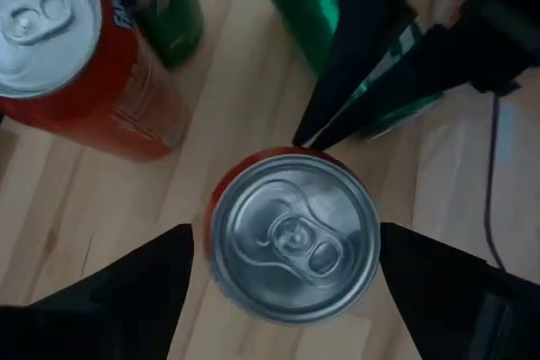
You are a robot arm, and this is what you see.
A lid slides in horizontally and hides the green can near (168, 19) only after hiding the red can near (55, 55). From which side of the image does it enter: right or left? left
A tight bounding box around the red can near (55, 55) must grow to also include the green can near (168, 19). Which side edge has to be pushed outward, the left or right one? right
If a background remover erased everything farther away than the nearer of the red can near (55, 55) and the green can near (168, 19), would the red can near (55, 55) survive? yes
Suppose you list the objects from nearest to farthest relative to the camera. Is the red can near (55, 55) listed later than the green can near (168, 19)? no
